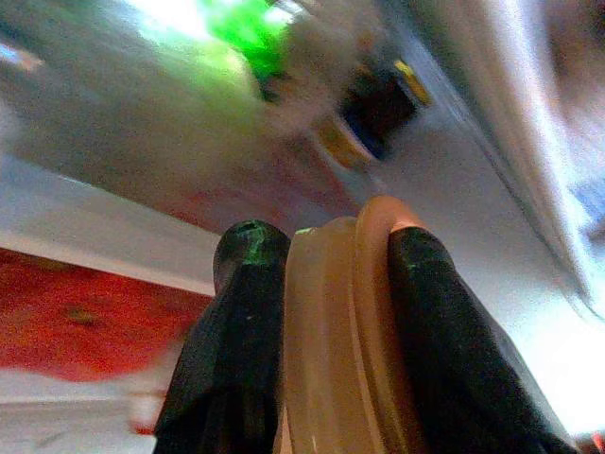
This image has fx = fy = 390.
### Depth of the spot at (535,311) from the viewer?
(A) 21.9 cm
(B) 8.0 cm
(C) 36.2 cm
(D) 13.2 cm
(C)

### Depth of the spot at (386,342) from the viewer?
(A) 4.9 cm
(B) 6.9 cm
(B)

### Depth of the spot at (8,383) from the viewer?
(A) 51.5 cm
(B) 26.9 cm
(B)

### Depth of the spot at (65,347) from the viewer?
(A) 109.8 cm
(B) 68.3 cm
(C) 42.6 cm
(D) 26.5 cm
(D)

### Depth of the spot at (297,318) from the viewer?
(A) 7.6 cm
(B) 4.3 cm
(A)

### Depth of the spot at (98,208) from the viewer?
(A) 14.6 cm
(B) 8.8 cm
(A)

